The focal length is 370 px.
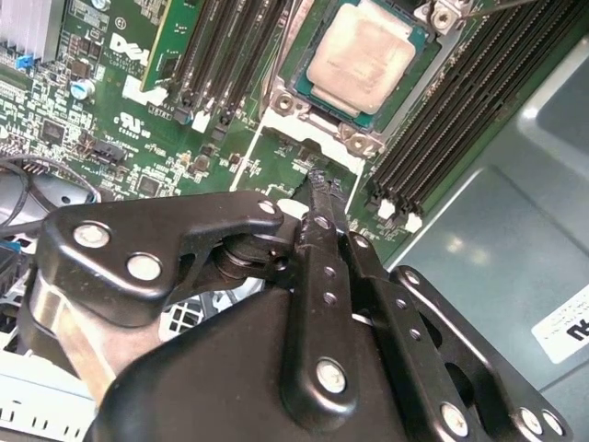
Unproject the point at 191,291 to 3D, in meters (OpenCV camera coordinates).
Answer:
(-0.028, 0.020, 0.100)

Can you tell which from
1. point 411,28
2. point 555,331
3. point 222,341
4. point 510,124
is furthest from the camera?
point 510,124

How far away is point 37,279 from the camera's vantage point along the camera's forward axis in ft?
0.222

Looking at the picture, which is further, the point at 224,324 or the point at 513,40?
the point at 513,40

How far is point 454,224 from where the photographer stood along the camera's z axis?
0.211m

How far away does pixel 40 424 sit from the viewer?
220mm

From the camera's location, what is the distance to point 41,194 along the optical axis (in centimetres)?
22.6

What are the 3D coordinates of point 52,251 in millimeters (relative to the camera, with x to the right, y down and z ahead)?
(-42, 6, 63)

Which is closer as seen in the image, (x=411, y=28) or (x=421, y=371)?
(x=421, y=371)

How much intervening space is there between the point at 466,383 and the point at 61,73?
0.224 m

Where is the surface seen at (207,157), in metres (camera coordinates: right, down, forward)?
(-0.050, -0.036, 0.214)

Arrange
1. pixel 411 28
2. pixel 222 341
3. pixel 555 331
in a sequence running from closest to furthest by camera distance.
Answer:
pixel 222 341 → pixel 555 331 → pixel 411 28

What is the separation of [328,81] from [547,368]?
0.503 feet

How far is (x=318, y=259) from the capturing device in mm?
95

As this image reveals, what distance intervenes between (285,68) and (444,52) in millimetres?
80

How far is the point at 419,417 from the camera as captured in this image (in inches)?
2.55

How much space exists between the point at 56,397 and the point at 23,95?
169 millimetres

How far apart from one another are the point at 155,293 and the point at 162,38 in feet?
0.413

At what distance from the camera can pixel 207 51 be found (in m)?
0.178

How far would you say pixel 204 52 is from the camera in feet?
0.584

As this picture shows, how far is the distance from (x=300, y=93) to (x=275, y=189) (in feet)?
0.199

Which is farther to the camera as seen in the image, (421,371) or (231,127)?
(231,127)

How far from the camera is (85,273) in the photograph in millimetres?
63
